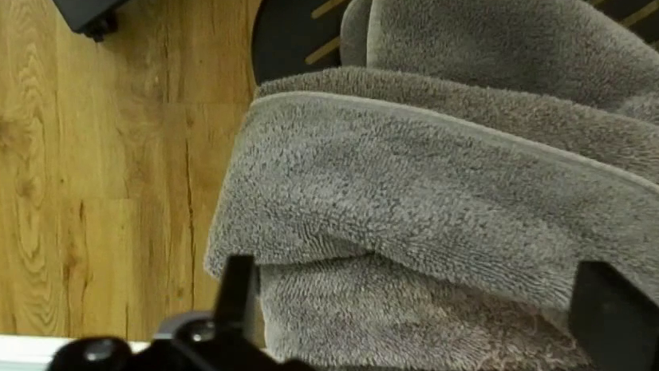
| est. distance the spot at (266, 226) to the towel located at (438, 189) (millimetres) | 96 |
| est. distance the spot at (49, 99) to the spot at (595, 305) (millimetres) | 975 |
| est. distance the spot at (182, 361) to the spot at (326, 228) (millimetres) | 187 |
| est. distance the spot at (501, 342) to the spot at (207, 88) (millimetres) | 735 |
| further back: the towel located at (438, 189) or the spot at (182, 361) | towel located at (438, 189) |
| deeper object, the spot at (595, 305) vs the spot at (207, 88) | spot at (207, 88) |
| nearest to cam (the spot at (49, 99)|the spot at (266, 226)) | spot at (266, 226) |
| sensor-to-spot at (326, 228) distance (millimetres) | 293 |
